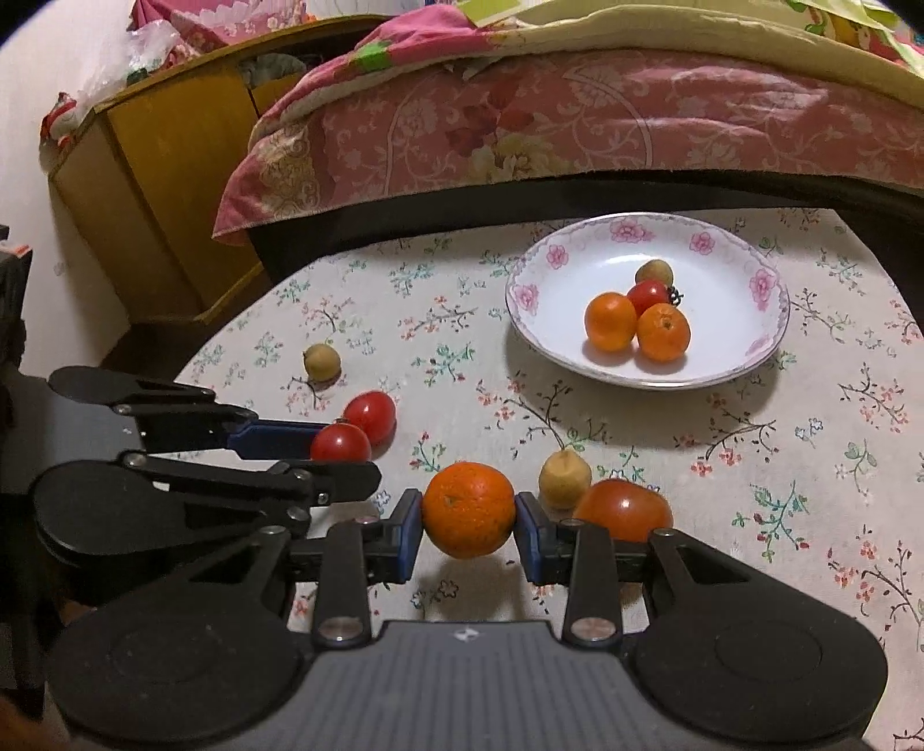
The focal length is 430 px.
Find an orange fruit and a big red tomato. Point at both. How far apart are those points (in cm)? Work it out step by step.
Orange fruit: at (469, 512), depth ≈ 12.8 cm
Big red tomato: at (341, 442), depth ≈ 18.8 cm
Gap across the image ≈ 5.9 cm
Depth gap = 18.8 − 12.8 = 6.0 cm
Distance = √(gap across the image² + depth gap²) = √(5.9² + 6.0²) = 8.4 cm
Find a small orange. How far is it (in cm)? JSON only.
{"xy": [611, 316], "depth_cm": 23.1}
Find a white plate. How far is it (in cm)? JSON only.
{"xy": [736, 298], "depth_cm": 24.3}
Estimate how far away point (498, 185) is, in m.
0.35
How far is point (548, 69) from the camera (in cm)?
27.9
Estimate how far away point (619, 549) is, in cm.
8.9
